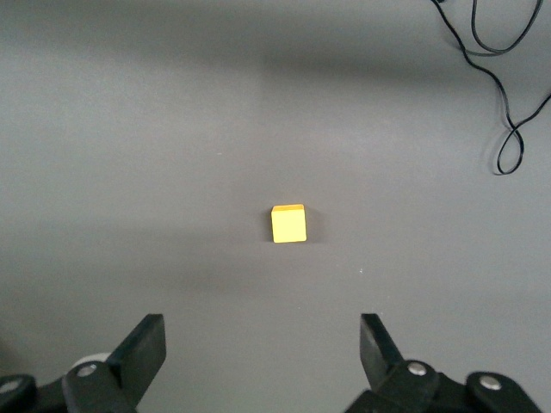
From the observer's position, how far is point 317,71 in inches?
20.41

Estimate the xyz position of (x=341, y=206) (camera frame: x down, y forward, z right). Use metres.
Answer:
(-0.001, 0.551, 0.105)

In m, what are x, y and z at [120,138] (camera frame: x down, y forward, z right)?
(-0.115, 0.545, -0.258)

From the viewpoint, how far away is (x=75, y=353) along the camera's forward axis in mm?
612

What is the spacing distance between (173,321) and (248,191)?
0.273 m

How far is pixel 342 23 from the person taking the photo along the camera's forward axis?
19.93 inches

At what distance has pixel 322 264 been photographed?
0.568m

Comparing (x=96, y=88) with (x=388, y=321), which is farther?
(x=388, y=321)

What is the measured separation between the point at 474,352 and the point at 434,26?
1.808 feet

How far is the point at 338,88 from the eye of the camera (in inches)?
20.51

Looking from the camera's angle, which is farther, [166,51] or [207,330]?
[207,330]

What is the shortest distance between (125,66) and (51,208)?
273 millimetres

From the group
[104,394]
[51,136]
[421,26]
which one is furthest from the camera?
[51,136]

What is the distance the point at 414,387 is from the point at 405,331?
0.546 meters

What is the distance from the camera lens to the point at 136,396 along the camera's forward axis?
4.79 inches

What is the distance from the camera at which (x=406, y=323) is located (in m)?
0.580

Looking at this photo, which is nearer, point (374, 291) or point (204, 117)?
point (204, 117)

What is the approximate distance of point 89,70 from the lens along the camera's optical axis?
0.529 metres

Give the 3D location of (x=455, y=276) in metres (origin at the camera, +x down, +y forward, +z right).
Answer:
(0.117, 0.564, 0.303)

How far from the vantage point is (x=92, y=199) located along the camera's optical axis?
564 mm

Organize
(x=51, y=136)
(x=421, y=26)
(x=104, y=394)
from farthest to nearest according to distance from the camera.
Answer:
(x=51, y=136) → (x=421, y=26) → (x=104, y=394)

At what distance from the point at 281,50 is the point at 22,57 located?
0.415 meters

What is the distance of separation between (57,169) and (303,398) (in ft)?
1.950
